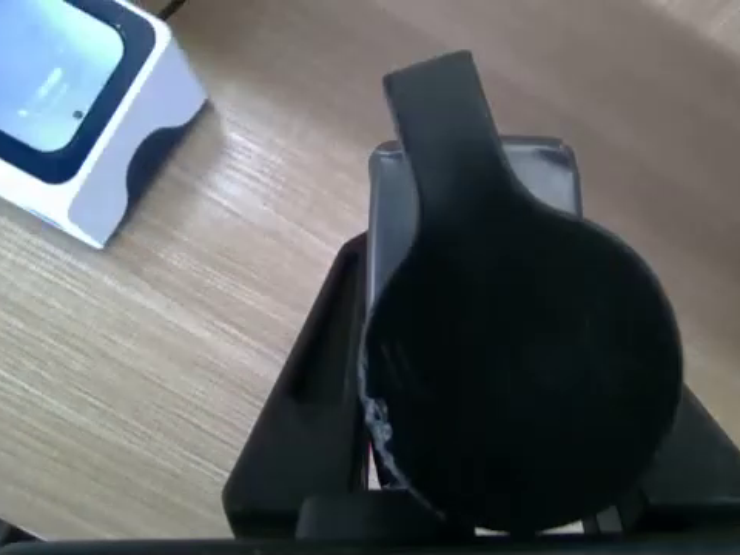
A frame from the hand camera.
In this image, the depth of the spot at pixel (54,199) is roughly 24 centimeters.
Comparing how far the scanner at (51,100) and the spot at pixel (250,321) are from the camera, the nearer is the scanner at (51,100).
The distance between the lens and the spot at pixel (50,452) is 27 centimeters.
